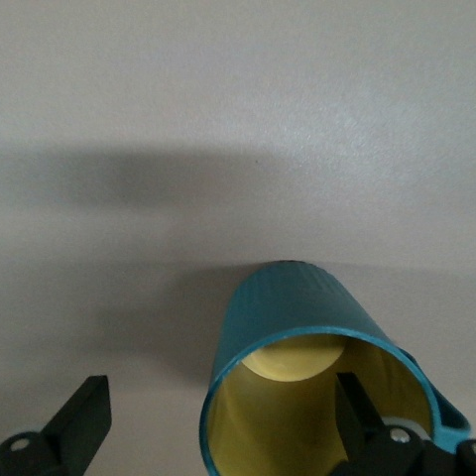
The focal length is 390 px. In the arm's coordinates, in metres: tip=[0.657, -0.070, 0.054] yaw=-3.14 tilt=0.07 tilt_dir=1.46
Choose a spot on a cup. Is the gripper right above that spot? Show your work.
Cup: pixel (297, 309)
Spot straight below the gripper: (224, 379)
Gap right in the image ≈ 0.029 m
Gap up in the image ≈ 0.036 m
Image right, in the arm's axes = (cos(yaw), sin(yaw)) = (cos(-3.14), sin(-3.14)) = (-1.000, -0.002)
Image up, in the arm's axes = (-sin(yaw), cos(yaw)) = (0.002, -1.000)
Move = gap right * image right + gap up * image up = 0.029 * (-1.000, -0.002) + 0.036 * (0.002, -1.000) = (-0.029, -0.036) m
Target = tip + move = (0.657, -0.070) + (-0.029, -0.036) = (0.628, -0.106) m
Distance to move = sqrt((-0.029)^2 + (-0.036)^2) = 0.046 m
Lined up (within 0.02 m)? 0.046 >= 0.02, so no
